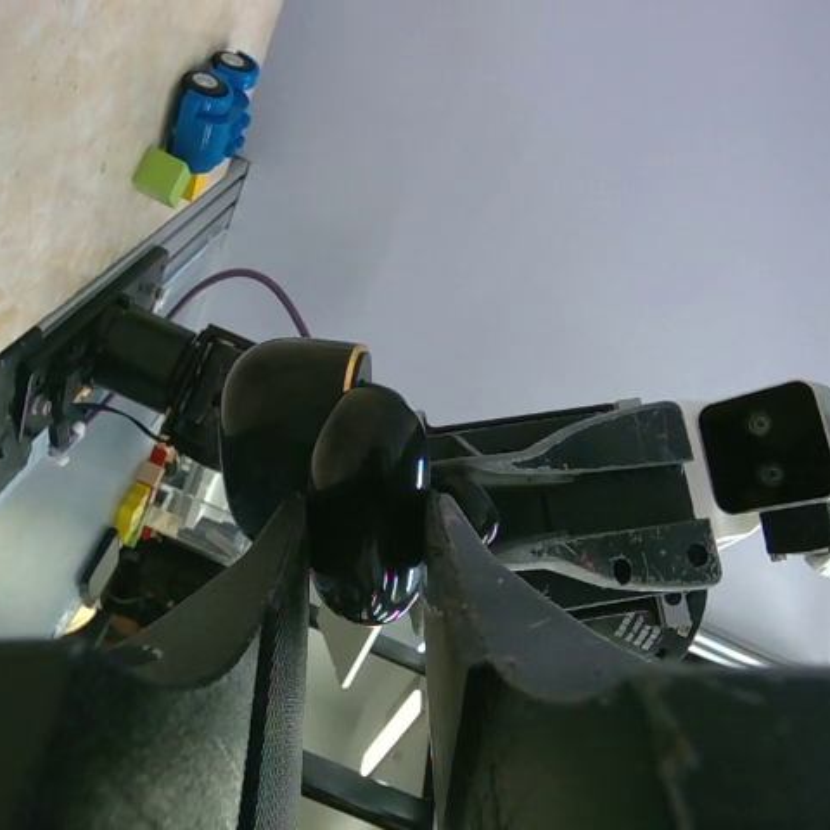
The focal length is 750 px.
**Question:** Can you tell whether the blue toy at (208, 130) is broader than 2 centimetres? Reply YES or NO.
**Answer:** YES

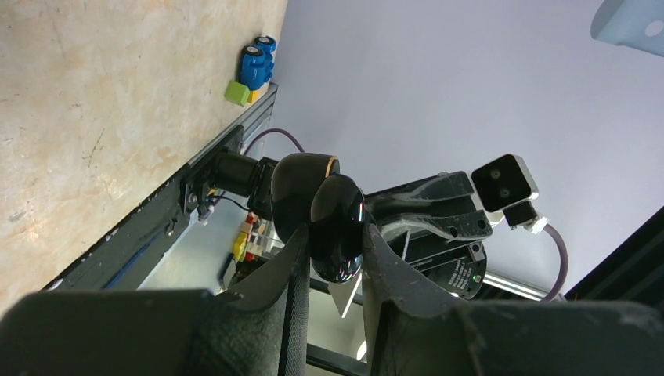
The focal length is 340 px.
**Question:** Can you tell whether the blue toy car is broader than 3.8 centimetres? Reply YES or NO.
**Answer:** YES

